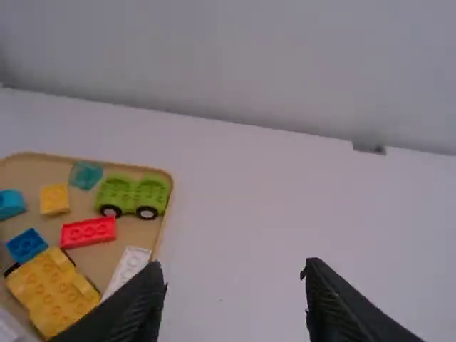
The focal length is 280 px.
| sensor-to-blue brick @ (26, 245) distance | 32 centimeters |
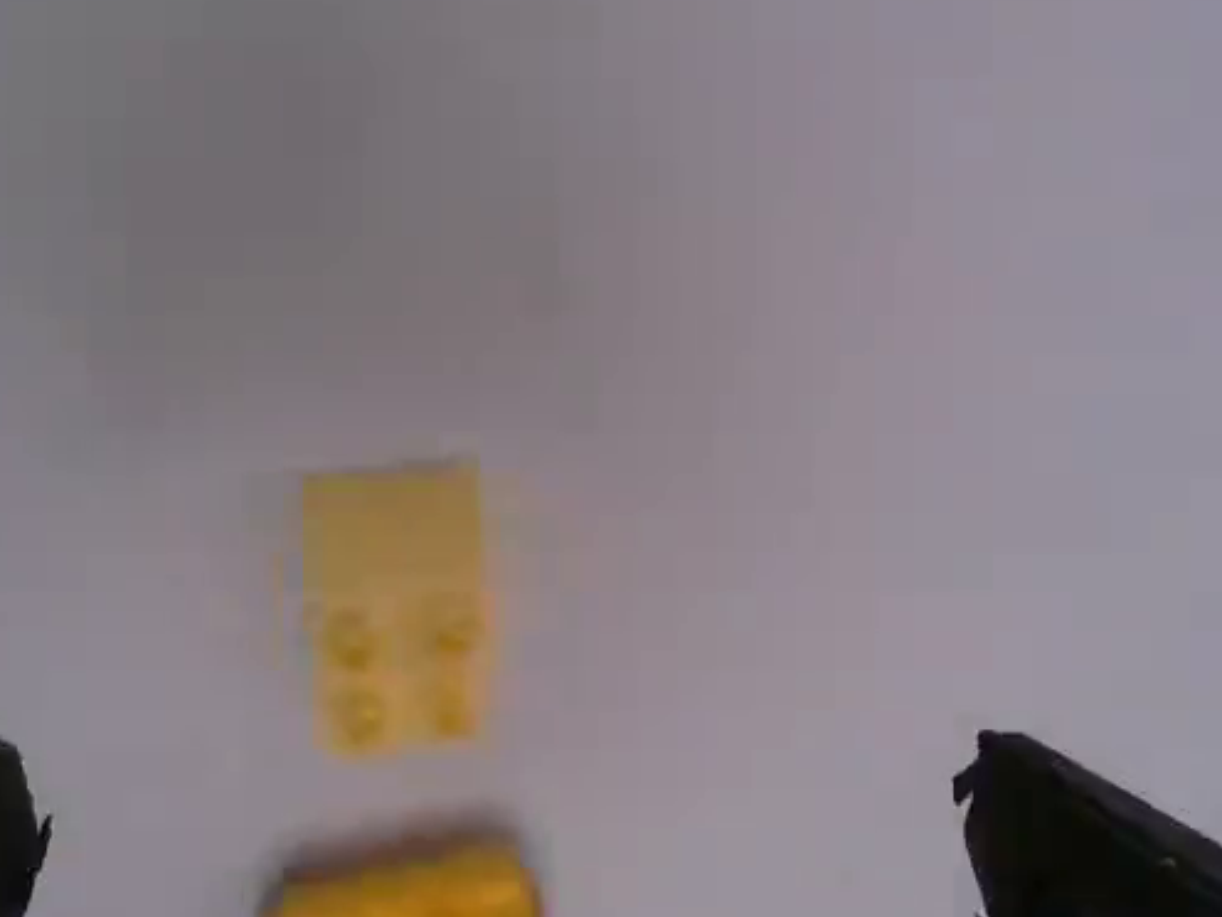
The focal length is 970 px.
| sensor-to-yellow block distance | 17 centimeters |
